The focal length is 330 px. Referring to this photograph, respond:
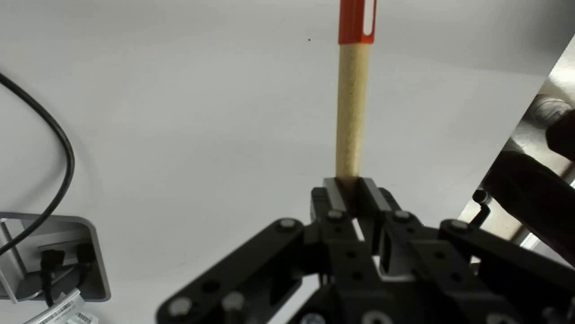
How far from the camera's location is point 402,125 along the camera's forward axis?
1.035ft

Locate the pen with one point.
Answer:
(351,107)

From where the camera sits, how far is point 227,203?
1.145 feet

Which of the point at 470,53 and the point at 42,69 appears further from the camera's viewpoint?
the point at 470,53

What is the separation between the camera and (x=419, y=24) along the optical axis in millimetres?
263

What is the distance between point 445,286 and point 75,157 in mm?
321

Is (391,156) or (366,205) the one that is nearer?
(366,205)

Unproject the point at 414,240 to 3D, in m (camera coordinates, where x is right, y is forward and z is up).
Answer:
(0.042, 0.108, -0.025)

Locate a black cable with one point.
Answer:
(70,157)

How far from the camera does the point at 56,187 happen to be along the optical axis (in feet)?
1.041

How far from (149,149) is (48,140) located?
0.085m

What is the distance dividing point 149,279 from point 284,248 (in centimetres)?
36.0

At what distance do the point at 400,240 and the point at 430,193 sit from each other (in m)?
0.278

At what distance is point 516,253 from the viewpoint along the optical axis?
0.352 ft

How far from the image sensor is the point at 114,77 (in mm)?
267

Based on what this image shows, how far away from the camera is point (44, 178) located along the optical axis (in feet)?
1.022

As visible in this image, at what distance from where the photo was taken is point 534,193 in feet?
3.478

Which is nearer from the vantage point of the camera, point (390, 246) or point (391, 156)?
point (390, 246)

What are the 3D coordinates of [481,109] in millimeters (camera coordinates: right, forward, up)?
(184, 311, 50)
